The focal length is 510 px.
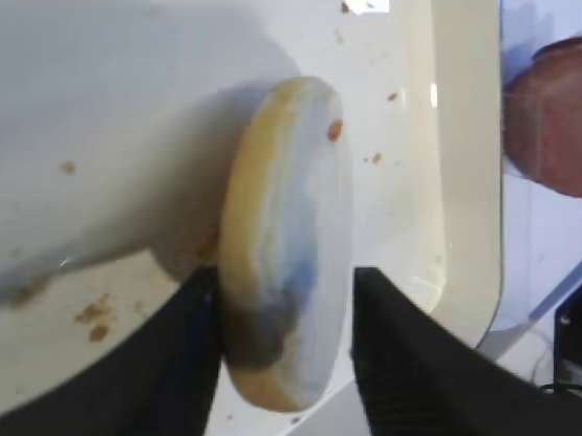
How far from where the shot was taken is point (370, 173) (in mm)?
202

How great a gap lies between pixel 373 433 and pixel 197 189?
83 mm

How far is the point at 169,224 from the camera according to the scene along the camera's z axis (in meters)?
0.151

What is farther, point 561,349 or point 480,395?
point 561,349

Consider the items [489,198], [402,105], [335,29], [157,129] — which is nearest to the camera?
[157,129]

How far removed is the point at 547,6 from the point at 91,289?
0.256 metres

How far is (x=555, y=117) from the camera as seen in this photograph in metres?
0.213

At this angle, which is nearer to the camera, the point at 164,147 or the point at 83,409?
the point at 83,409

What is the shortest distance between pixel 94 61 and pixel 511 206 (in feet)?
0.616

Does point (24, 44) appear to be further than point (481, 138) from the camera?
No

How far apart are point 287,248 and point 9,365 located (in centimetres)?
8.0

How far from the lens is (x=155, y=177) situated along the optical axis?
14.4 cm

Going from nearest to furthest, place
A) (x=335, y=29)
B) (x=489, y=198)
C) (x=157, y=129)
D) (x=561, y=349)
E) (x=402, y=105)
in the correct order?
1. (x=157, y=129)
2. (x=335, y=29)
3. (x=402, y=105)
4. (x=489, y=198)
5. (x=561, y=349)

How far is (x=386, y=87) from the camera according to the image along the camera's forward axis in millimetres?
194

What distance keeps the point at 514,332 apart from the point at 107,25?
16.46 inches

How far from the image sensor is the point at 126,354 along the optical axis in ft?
0.266

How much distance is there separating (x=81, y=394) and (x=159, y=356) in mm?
13

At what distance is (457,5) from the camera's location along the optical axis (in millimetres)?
193

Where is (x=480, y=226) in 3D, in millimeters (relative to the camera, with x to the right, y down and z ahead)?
(86, 4, 236)

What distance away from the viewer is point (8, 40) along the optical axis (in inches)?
4.40

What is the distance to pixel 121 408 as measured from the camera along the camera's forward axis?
6.6 centimetres

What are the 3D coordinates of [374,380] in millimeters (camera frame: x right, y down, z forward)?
(16, 31, 102)

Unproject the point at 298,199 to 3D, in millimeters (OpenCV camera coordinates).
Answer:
(2, -4, 118)
